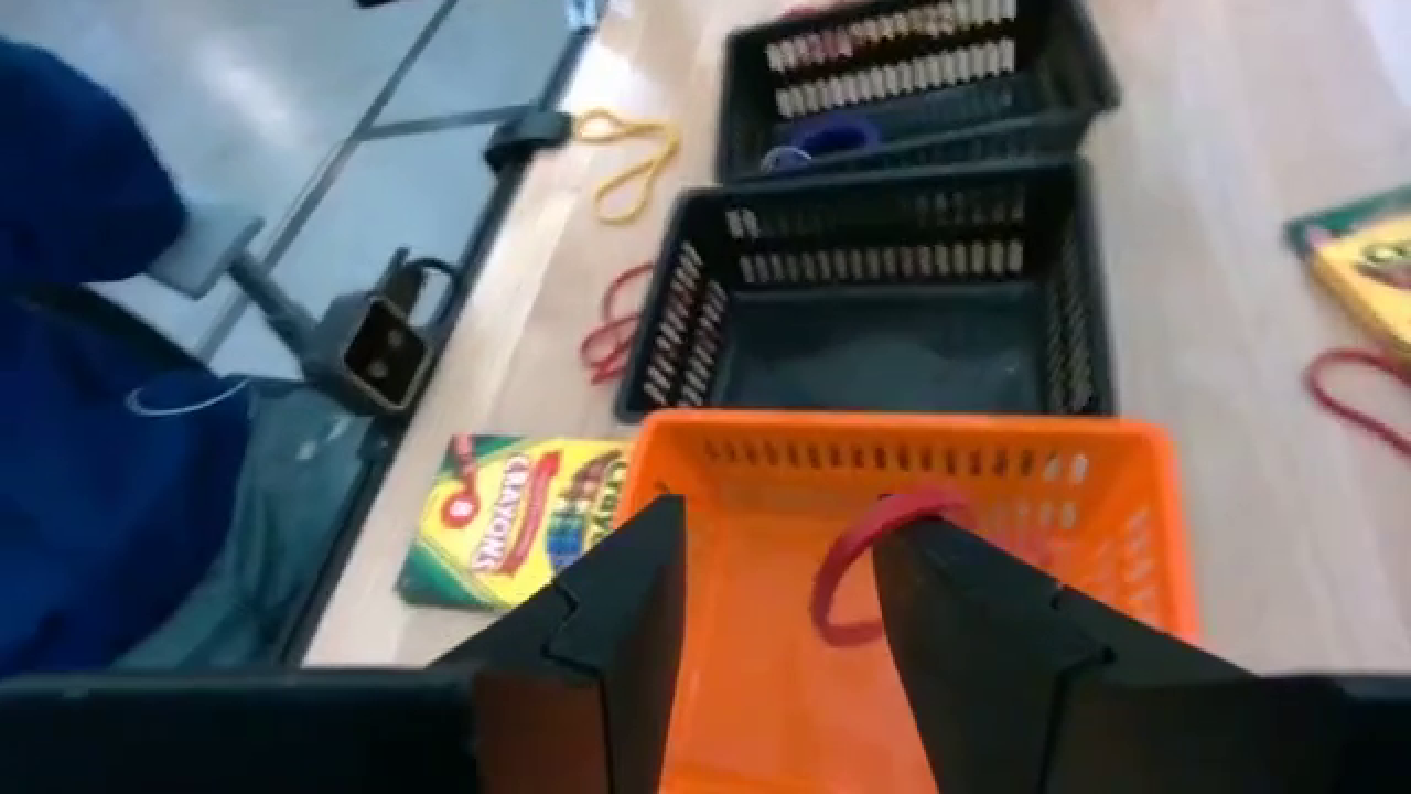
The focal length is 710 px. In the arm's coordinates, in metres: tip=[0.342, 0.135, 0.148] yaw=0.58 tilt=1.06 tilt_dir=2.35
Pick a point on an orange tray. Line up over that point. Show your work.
Orange tray: at (790, 715)
Going straight down, the gripper lands at: (892, 735)
Gap right in the picture ~ -0.031 m
Gap up in the picture ~ 0.007 m
Picture right, in the arm's axes = (cos(yaw), sin(yaw)) = (cos(0.58), sin(0.58)) = (0.836, 0.548)
Picture up, in the arm's axes = (-sin(yaw), cos(yaw)) = (-0.548, 0.836)
Move = gap right * picture right + gap up * picture up = -0.031 * (0.836, 0.548) + 0.007 * (-0.548, 0.836) = (-0.030, -0.011) m
Target = tip + move = (0.342, 0.135) + (-0.030, -0.011) = (0.312, 0.124) m
Length of the move = sqrt((-0.030)**2 + (-0.011)**2) = 0.032 m
Lined up before the move (within 0.02 m)? 0.032 >= 0.02, so no
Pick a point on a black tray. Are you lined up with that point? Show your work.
Black tray: at (889, 290)
Going straight down, the gripper lands at: (892, 735)
Gap right in the picture ~ 0.026 m
Gap up in the picture ~ 0.173 m
Picture right, in the arm's axes = (cos(yaw), sin(yaw)) = (cos(0.58), sin(0.58)) = (0.836, 0.548)
Picture up, in the arm's axes = (-sin(yaw), cos(yaw)) = (-0.548, 0.836)
Move = gap right * picture right + gap up * picture up = 0.026 * (0.836, 0.548) + 0.173 * (-0.548, 0.836) = (-0.073, 0.159) m
Target = tip + move = (0.342, 0.135) + (-0.073, 0.159) = (0.269, 0.294) m
Length of the move = sqrt((-0.073)**2 + 0.159**2) = 0.175 m
Lined up (within 0.02 m)? 0.175 >= 0.02, so no
